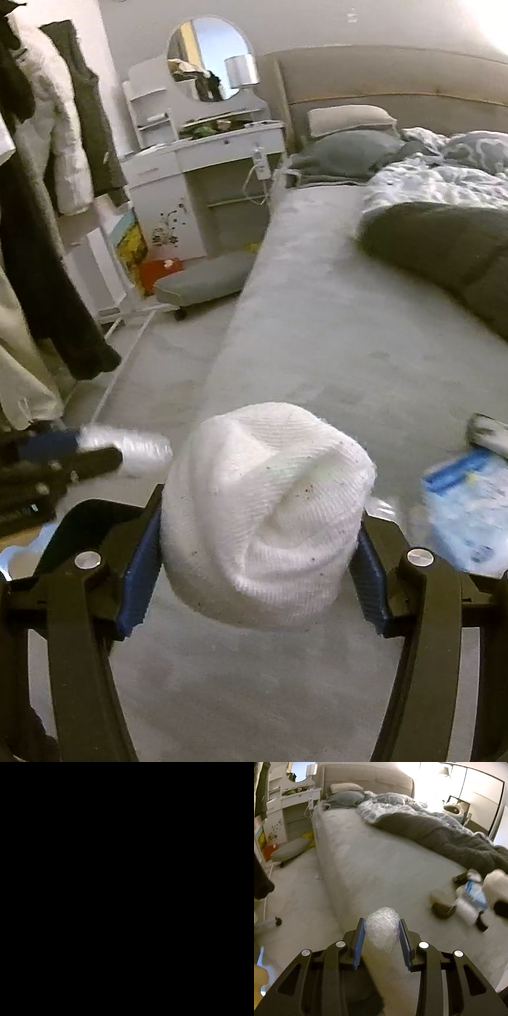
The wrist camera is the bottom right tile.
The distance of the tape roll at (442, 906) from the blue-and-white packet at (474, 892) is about 10 centimetres.
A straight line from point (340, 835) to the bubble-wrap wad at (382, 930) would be 43 centimetres long.
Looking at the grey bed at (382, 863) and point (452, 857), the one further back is point (452, 857).
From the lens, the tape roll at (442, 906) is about 19 centimetres away.
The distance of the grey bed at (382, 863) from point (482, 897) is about 26 centimetres.
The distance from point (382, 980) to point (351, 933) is 14 centimetres.
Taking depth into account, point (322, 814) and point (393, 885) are 91 centimetres apart.
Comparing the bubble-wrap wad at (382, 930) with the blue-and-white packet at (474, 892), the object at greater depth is the blue-and-white packet.
